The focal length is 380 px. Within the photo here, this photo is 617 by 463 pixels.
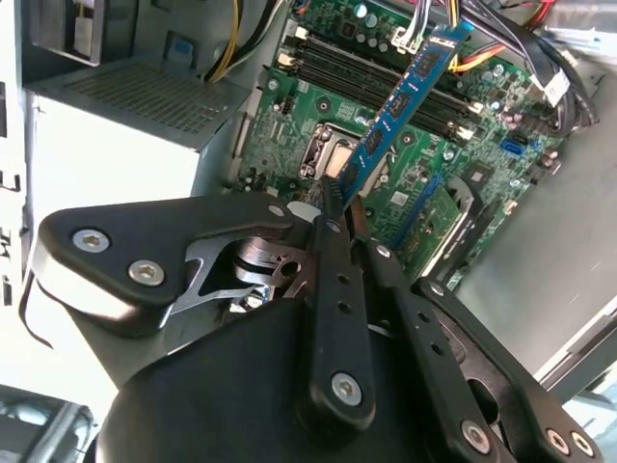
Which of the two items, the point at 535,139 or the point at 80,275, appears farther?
the point at 535,139

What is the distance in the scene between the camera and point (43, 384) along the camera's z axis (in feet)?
1.733

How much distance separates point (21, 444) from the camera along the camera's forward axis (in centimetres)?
177.7

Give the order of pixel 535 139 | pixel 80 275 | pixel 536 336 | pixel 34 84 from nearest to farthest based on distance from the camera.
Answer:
1. pixel 80 275
2. pixel 34 84
3. pixel 536 336
4. pixel 535 139

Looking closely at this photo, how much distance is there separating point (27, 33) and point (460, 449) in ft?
0.683

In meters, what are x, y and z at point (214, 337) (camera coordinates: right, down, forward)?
(-0.018, 0.021, 0.073)

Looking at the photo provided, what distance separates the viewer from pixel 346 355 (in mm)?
73

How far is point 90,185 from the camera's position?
195 millimetres

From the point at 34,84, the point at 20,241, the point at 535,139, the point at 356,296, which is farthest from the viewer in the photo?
the point at 535,139

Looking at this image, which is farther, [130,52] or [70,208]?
[130,52]

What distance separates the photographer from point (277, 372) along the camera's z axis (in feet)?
0.234

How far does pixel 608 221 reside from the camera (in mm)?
255

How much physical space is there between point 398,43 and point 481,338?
222mm

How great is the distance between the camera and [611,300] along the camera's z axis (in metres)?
0.219

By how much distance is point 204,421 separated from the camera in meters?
0.057

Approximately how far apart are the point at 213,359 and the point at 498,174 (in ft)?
1.073

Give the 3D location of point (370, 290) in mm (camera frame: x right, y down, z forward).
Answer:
(19, 18, 113)

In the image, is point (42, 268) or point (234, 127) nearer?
point (42, 268)

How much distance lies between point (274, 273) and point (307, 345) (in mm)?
43

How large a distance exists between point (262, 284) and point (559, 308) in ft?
0.824

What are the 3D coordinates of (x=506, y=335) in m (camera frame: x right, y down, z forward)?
(0.164, 0.088, 0.312)

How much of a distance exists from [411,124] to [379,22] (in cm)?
8.1

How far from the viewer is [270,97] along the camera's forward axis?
0.308 m
